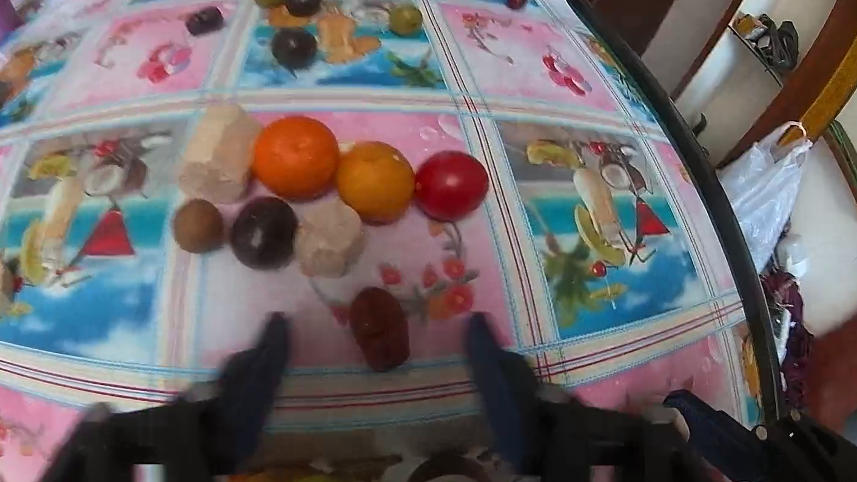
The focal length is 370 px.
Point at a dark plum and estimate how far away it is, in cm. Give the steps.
Pixel: (264, 231)
Edge pixels: (256, 269), (268, 196)
Size in the image = √((268 - 256)² + (269 - 196)²) = 74 px
Physical size ≈ 2.8 cm
Depth = focal length × physical size / size in the image = 370 × 2.8 / 74 = 14.0 cm
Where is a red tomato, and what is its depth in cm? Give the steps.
Pixel: (452, 185)
Edge pixels: (423, 212), (476, 159)
Size in the image = √((476 - 423)² + (212 - 159)²) = 75 px
Physical size ≈ 3.1 cm
Depth = focal length × physical size / size in the image = 370 × 3.1 / 75 = 15.3 cm
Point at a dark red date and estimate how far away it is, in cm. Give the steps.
Pixel: (378, 336)
Edge pixels: (362, 290), (399, 365)
Size in the image = √((399 - 362)² + (365 - 290)²) = 84 px
Physical size ≈ 3.0 cm
Depth = focal length × physical size / size in the image = 370 × 3.0 / 84 = 13.2 cm
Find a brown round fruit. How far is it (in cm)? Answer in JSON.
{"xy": [197, 226], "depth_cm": 12.8}
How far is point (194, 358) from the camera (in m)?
0.121
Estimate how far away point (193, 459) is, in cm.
5.3
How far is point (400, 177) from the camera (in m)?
0.142
